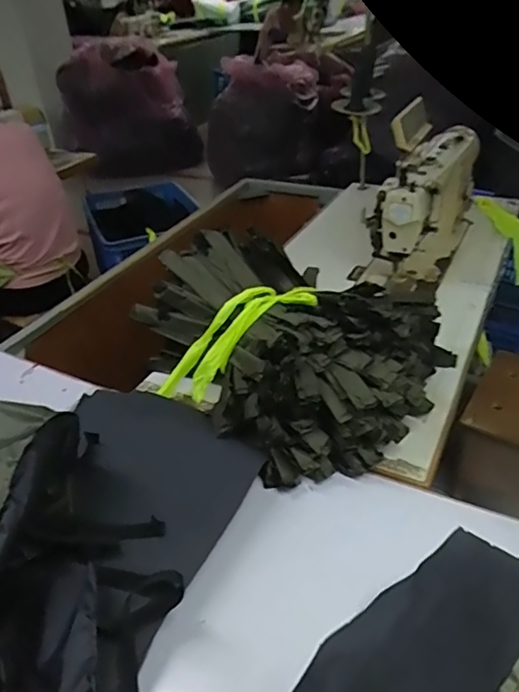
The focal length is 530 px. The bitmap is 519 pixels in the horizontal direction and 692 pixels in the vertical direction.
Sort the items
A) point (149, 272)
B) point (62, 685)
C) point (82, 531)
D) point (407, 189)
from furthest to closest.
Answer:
point (149, 272), point (407, 189), point (82, 531), point (62, 685)

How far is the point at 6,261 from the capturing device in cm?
164.4

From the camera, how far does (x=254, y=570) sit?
718 millimetres

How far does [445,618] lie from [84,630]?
1.242 ft

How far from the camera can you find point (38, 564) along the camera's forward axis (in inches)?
24.33

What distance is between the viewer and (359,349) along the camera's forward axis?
31.28 inches

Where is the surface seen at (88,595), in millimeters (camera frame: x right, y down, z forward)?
(-185, 270, 578)

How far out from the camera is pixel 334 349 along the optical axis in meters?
0.781

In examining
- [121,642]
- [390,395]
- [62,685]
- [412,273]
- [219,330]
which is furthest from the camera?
[412,273]

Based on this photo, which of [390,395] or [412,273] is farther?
[412,273]

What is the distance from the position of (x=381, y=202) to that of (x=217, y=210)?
2.541ft

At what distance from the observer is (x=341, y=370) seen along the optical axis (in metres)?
0.772

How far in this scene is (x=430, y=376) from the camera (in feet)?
3.074

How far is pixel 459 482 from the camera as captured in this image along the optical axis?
1383 mm

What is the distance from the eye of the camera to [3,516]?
573mm

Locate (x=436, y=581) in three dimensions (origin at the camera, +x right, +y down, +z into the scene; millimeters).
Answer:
(131, 174, 395)

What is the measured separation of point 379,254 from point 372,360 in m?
0.496

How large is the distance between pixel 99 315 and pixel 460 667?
1160mm

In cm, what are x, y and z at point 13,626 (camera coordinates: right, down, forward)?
(-25.5, 29.1, 55.3)

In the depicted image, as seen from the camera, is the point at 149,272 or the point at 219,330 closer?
the point at 219,330

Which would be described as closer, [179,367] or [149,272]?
[179,367]

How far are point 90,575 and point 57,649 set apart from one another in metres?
0.079

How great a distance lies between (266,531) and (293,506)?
0.053m
